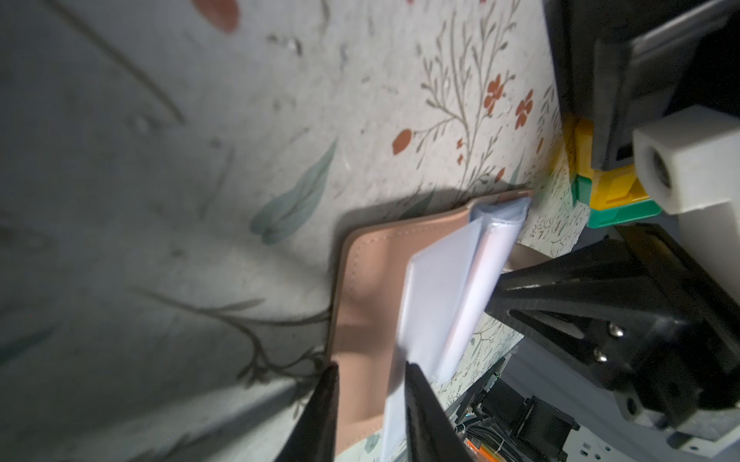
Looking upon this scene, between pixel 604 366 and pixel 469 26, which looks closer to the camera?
pixel 469 26

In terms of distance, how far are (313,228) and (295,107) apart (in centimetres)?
2.6

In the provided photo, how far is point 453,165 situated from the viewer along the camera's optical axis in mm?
99

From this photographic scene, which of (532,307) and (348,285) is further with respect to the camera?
(532,307)

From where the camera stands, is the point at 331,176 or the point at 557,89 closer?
the point at 331,176

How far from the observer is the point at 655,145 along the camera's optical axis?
0.339ft

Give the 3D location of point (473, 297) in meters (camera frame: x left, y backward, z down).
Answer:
(-0.054, -0.136, 0.032)

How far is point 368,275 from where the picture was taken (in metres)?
0.081

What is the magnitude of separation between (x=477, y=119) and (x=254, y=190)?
0.084m

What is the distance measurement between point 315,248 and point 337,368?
4.5cm

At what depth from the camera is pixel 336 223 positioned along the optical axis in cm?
7.0

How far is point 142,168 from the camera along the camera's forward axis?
0.039 meters

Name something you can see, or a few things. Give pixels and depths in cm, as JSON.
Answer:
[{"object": "tan cover", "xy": [364, 280], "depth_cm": 8.1}]

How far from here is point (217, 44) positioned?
39 millimetres

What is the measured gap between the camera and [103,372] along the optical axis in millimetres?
46

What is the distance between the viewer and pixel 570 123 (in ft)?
0.599

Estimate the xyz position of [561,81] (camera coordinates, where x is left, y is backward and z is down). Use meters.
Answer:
(-0.103, -0.139, -0.075)

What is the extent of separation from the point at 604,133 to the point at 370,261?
0.136m
